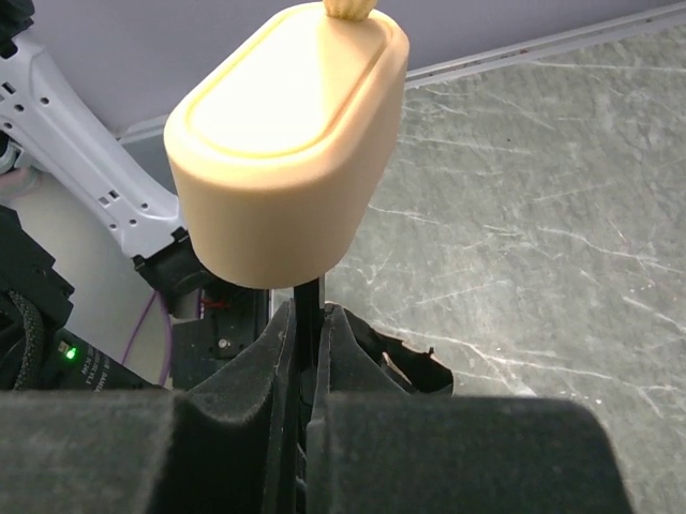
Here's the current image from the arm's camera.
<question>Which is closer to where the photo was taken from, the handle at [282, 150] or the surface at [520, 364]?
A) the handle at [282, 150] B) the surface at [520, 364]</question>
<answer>A) the handle at [282, 150]</answer>
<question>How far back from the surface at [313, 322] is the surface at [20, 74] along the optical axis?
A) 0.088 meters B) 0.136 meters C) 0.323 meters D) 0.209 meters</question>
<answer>D) 0.209 meters</answer>
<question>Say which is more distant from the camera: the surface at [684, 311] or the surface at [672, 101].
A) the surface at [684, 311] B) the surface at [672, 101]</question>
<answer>B) the surface at [672, 101]</answer>
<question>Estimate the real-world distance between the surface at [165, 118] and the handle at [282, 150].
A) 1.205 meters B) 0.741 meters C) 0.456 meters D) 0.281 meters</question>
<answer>B) 0.741 meters</answer>
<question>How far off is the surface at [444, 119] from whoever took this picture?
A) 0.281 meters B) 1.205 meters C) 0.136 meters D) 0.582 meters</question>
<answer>D) 0.582 meters</answer>
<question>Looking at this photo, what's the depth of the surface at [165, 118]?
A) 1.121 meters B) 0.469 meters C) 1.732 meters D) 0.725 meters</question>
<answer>D) 0.725 meters</answer>
